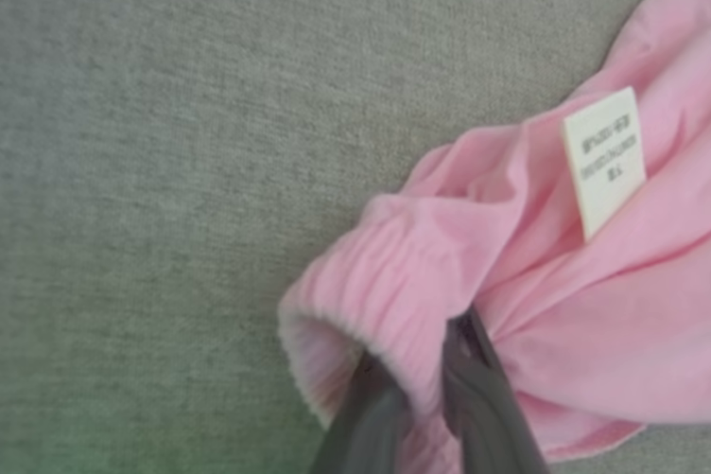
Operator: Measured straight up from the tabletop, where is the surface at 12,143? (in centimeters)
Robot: ~0.0 cm.
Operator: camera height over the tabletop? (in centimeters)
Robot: ~9.7 cm.
